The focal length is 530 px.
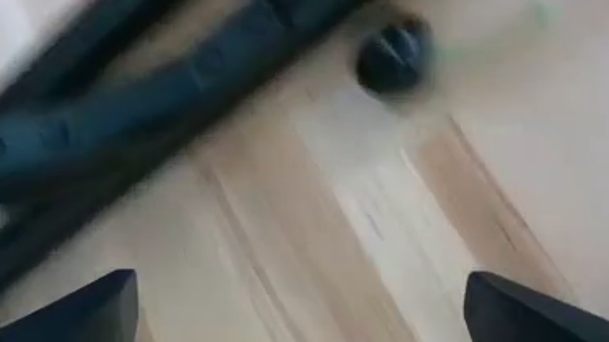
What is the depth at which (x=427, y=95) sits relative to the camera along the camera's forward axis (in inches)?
6.67

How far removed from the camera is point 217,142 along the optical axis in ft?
0.650

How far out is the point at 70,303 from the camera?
0.270 feet

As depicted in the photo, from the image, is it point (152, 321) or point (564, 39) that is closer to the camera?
point (564, 39)

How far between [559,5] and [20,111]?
0.660 feet

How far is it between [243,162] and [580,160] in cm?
10.6

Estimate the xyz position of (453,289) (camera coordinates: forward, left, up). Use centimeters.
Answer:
(15.7, -4.3, -3.5)

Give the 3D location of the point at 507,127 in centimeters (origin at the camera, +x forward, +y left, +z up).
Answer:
(15.9, -5.8, 1.2)

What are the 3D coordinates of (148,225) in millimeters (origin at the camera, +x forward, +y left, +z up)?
(205, 62, -22)

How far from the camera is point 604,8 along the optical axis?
0.154m

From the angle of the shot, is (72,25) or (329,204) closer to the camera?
(329,204)

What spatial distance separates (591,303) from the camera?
143 millimetres

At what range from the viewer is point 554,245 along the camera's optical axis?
5.85 inches

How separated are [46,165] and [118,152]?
0.077 feet

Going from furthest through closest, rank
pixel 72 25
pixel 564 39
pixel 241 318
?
pixel 72 25 > pixel 241 318 > pixel 564 39

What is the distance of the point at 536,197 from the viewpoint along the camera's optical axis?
15.3cm

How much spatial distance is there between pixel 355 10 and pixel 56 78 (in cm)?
12.4

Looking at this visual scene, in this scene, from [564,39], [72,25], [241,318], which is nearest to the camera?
[564,39]

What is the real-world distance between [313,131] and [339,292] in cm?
5.5

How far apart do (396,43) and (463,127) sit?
3.3 centimetres

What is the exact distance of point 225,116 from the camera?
18.7 cm

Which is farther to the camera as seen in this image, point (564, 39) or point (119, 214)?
point (119, 214)

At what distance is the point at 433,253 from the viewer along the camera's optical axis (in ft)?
0.527
